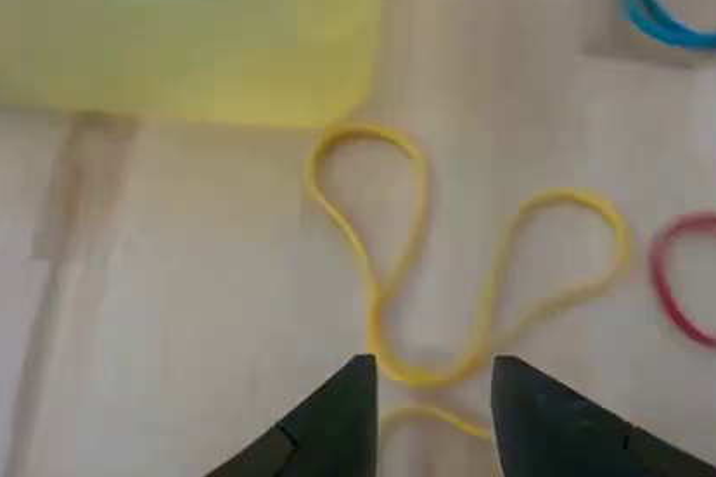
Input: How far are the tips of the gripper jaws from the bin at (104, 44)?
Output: Approximately 15.1cm.
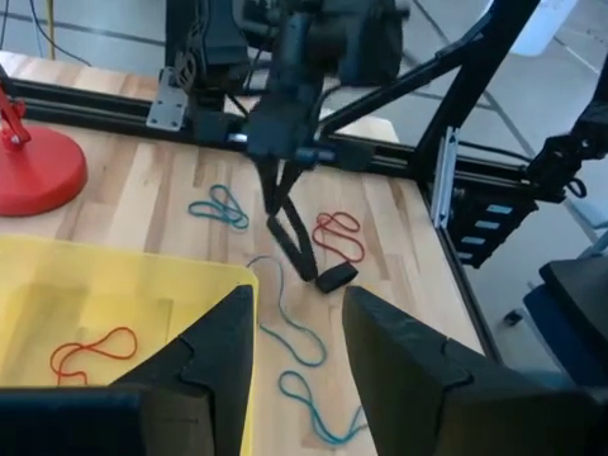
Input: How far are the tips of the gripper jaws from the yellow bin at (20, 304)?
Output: Approximately 38.8cm.
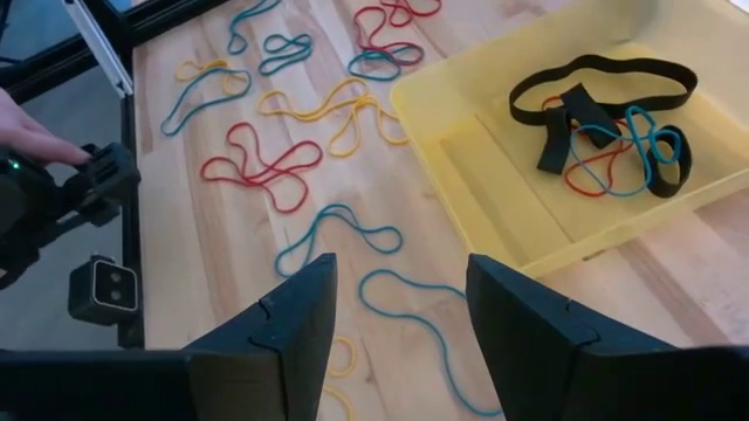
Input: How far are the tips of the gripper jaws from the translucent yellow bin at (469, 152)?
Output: Approximately 25.9cm.
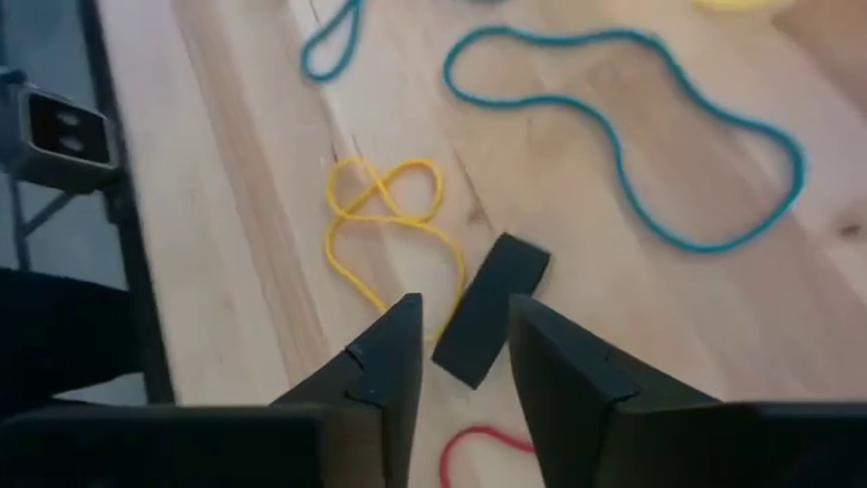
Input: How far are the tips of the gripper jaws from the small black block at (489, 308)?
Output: Approximately 4.8cm.
